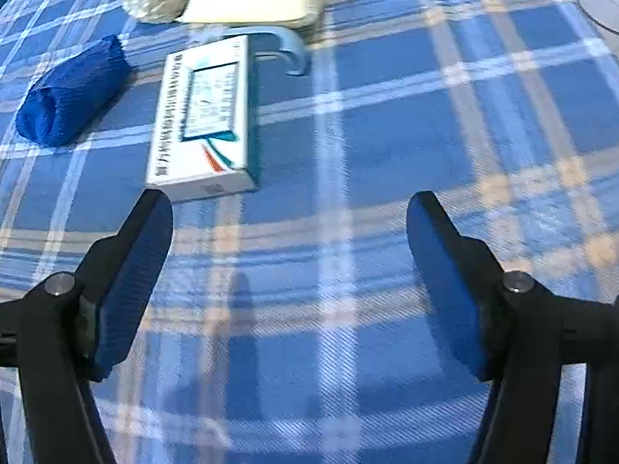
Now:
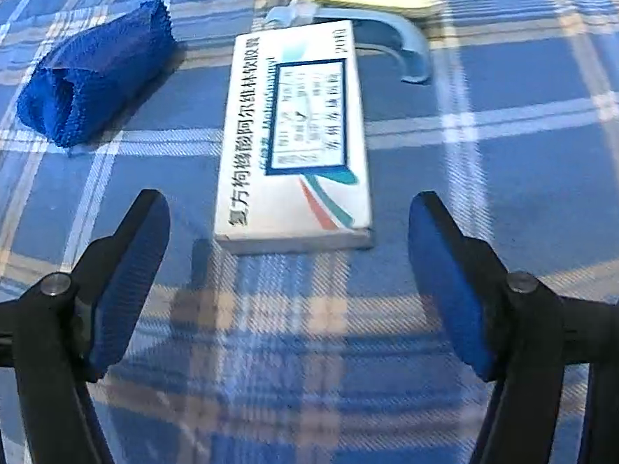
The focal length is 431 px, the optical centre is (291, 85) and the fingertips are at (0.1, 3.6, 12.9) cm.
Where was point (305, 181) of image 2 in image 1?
[204, 143]
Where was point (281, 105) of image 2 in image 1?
[193, 97]
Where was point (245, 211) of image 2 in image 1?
[166, 166]
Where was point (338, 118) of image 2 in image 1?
[229, 100]
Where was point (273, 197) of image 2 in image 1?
[184, 155]
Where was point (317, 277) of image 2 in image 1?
[220, 212]
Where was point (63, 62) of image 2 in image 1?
[48, 83]
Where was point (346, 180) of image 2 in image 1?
[231, 139]
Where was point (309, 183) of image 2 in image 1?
[207, 143]
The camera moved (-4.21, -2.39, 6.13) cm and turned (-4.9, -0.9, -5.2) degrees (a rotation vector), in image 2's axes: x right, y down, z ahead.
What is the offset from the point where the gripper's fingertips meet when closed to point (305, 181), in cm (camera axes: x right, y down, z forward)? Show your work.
In image 1: (204, 143)
Lens distortion: small
With the camera's turn undone = (204, 143) rotated by (4.9, 0.9, 5.2) degrees = (208, 98)
Shift in x = 208 - 305 = -97 px
Pixels from centre = 208 - 291 = -83 px
Depth = (focal length * move right - pixels from centre * move ahead) / shift = (431 * (-4.21) - (-83) * 6.13) / (-97) = (-1814.51 - (-508.79)) / (-97) = -1305.72 / (-97) = 13.5 cm
Right of the camera = (x - centre x) * depth / focal length = (305 - 291) * 13.5 / 431 = 0.4 cm
Down from the camera = (y - centre y) * depth / focal length = (181 - 85) * 13.5 / 431 = 3.0 cm
Offset = (right, down, depth) - fingertips = (0.4, 3.0, 13.5) - (0.1, 3.6, 12.9) = (0.3, -0.6, 0.6) cm
Between the fingers? maybe
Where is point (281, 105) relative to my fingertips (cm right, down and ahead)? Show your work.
In image 1: (193, 97)
Lens distortion: small
With the camera's turn undone = (193, 97) rotated by (4.9, 0.9, 5.2) degrees = (201, 52)
Shift in x = 201 - 281 = -80 px
Pixels from centre = 201 - 291 = -90 px
Depth = (focal length * move right - pixels from centre * move ahead) / shift = (431 * (-4.21) - (-90) * 6.13) / (-80) = (-1814.51 - (-551.7)) / (-80) = -1262.81 / (-80) = 15.8 cm
Right of the camera = (x - centre x) * depth / focal length = (281 - 291) * 15.8 / 431 = -0.4 cm
Down from the camera = (y - centre y) * depth / focal length = (105 - 85) * 15.8 / 431 = 0.7 cm
Offset = (right, down, depth) - fingertips = (-0.4, 0.7, 15.8) - (0.1, 3.6, 12.9) = (-0.5, -2.9, 2.9) cm
Between the fingers? no
